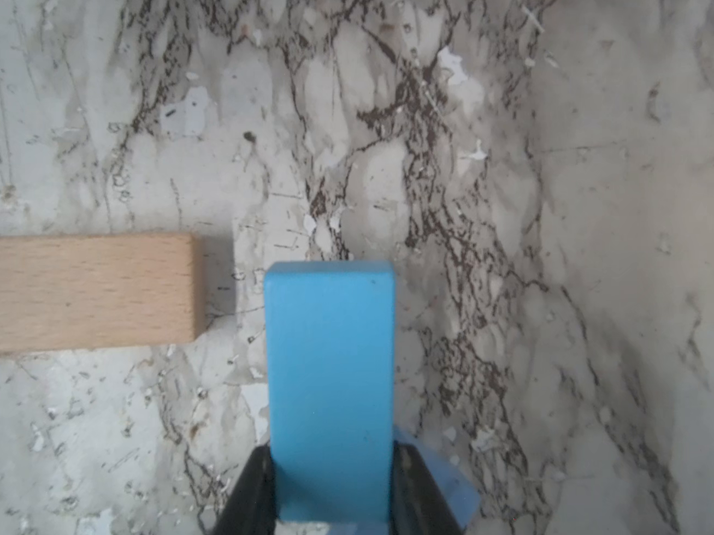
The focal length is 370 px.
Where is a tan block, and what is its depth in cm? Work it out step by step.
Pixel: (51, 292)
Opposite edges: (79, 236), (84, 347)
Apparent size = √((84 - 79)² + (347 - 236)²) = 111 px
True size ≈ 2.8 cm
Depth = focal length · true size / apparent size = 370 · 2.8 / 111 = 9.3 cm
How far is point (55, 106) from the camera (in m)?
0.113
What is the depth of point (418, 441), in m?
0.124
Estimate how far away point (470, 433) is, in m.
0.127
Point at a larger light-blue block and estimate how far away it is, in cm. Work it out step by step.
Pixel: (328, 301)
Opposite edges: (269, 391), (393, 391)
Apparent size = 393 - 269 = 124 px
True size ≈ 2.8 cm
Depth = focal length · true size / apparent size = 370 · 2.8 / 124 = 8.4 cm
